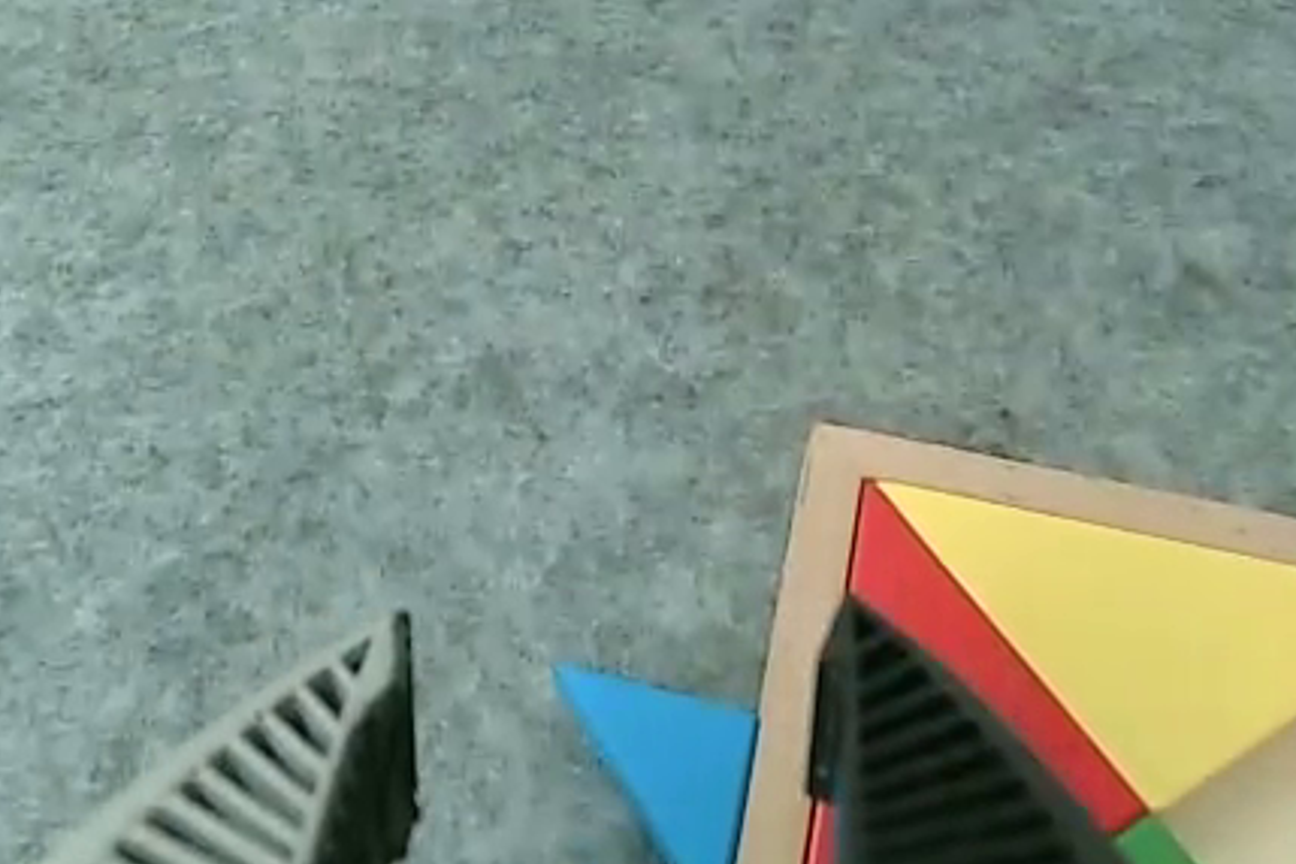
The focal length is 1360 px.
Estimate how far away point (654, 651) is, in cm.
23.2
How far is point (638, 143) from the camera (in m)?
0.296
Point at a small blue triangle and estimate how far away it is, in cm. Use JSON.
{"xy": [672, 750], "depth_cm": 21.5}
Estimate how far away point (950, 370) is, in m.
0.263
